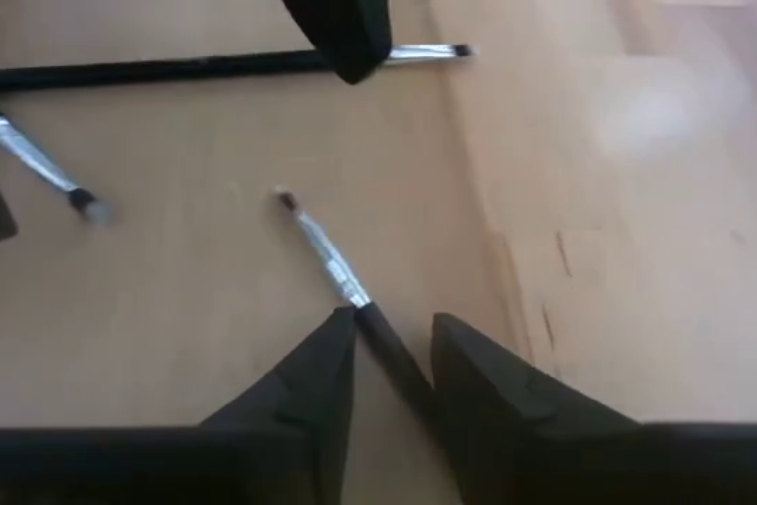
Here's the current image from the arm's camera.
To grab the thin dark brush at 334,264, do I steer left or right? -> The thin dark brush at 334,264 is positioned to the gripper's left.
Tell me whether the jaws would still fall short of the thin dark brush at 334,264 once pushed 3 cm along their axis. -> no
